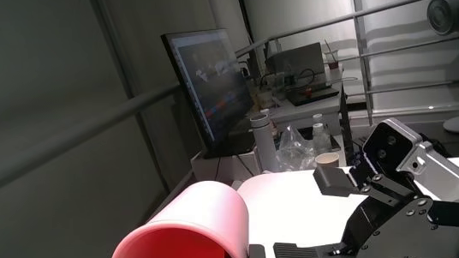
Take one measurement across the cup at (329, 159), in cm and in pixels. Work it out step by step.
Actual size ≈ 7.1 cm
Endpoints: (315, 159), (338, 159)
Apparent size = 338 - 315 = 23 px
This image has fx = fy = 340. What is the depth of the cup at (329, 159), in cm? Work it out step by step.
Depth = focal length × actual size / apparent size = 340 × 7.1 / 23 = 105.0 cm
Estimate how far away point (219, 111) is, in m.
1.169
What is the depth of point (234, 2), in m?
3.028
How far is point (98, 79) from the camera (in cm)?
120.4
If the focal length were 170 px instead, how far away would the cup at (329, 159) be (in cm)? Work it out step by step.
Depth = focal length × actual size / apparent size = 170 × 7.1 / 23 = 52.5 cm
